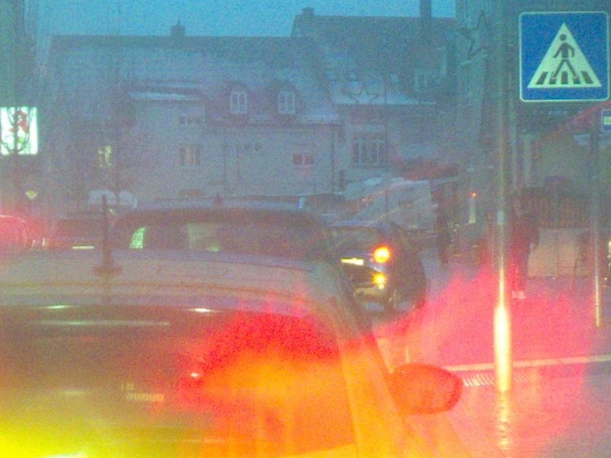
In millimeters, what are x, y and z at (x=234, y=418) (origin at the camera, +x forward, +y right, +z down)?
(5357, -144, 380)

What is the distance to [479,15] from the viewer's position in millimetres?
22373

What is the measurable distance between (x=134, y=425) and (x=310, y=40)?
55.6ft

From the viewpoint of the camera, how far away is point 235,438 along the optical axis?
5.45 meters

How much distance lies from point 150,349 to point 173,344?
0.18ft

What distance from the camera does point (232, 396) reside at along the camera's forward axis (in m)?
5.61

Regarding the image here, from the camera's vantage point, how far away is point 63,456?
5.44 meters

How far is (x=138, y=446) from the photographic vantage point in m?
5.43

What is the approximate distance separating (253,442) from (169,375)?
311mm

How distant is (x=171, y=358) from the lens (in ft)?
18.9

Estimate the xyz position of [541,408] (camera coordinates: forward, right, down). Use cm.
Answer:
(2061, 182, 138)

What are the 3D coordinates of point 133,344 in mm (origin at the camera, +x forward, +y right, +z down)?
(5762, -371, 248)

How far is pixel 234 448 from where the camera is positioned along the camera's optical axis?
538 centimetres

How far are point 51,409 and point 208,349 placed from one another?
14.5 inches

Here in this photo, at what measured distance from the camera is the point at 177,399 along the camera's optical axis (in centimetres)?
547

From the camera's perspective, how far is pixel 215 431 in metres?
5.42

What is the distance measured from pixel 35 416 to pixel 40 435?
4.6 inches
